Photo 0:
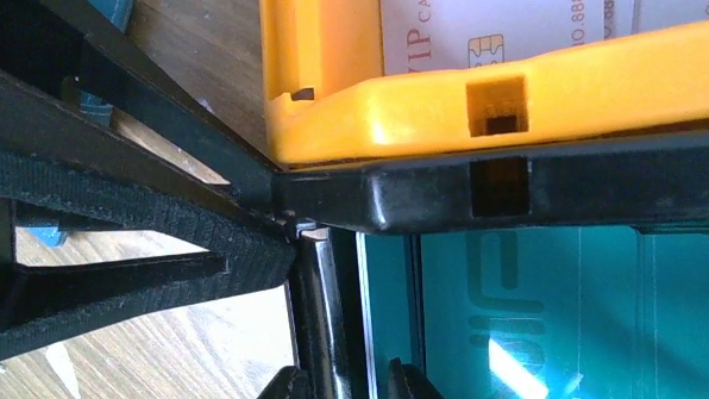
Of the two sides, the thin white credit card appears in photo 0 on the right.
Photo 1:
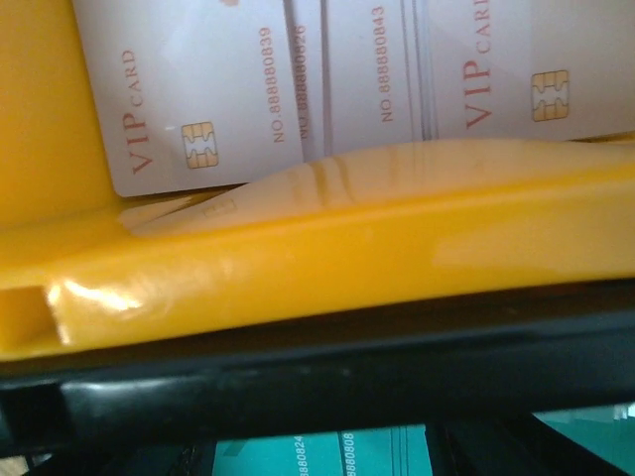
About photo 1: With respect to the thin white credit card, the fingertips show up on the right side of the frame.
